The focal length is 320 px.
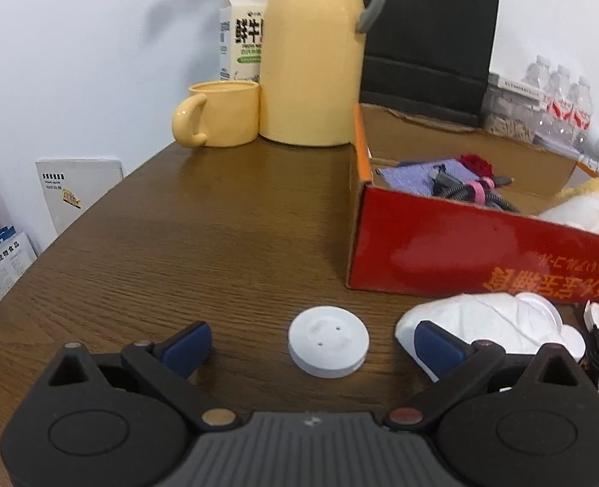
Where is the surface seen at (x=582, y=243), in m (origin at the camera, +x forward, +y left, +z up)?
(0.142, -0.177, 0.000)

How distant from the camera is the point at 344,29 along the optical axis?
319 mm

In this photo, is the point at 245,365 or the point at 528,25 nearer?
the point at 245,365

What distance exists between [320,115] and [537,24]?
551 mm

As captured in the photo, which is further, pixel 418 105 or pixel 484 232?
pixel 418 105

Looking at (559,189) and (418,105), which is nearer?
(559,189)

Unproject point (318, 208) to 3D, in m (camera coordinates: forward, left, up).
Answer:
(0.275, -0.017, 0.030)

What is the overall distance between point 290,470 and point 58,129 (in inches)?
41.93

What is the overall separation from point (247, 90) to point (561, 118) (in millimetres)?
620

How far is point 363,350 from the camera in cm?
14.7

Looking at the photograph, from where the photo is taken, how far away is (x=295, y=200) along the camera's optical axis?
28.5 centimetres

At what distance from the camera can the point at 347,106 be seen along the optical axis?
0.387 metres

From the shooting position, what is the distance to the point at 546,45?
0.421 m

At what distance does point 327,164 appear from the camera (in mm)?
360

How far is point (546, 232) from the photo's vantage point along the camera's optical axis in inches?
5.63

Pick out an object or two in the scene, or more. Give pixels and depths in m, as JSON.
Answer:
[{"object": "white disc", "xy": [328, 341], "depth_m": 0.151}]

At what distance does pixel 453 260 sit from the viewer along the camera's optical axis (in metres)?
0.166

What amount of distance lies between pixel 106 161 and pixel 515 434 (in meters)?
0.948
